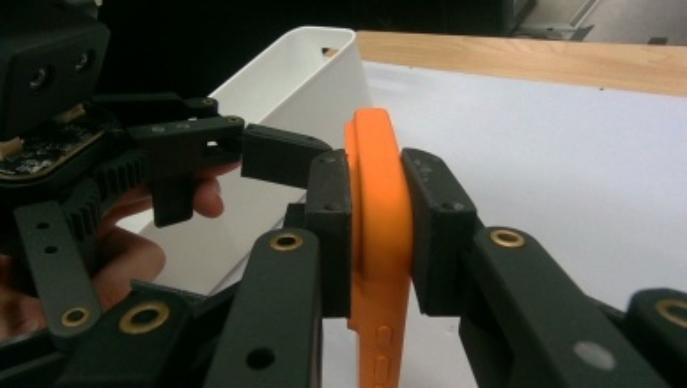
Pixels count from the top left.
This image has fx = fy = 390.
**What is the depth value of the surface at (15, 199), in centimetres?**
approximately 11.0 centimetres

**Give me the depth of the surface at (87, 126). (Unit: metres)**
approximately 0.138 metres

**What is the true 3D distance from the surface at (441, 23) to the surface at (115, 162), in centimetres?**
approximately 141.5 centimetres

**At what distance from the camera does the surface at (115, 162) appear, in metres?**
approximately 0.143 metres

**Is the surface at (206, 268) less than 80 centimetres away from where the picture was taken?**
yes

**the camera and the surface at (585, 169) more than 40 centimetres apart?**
no

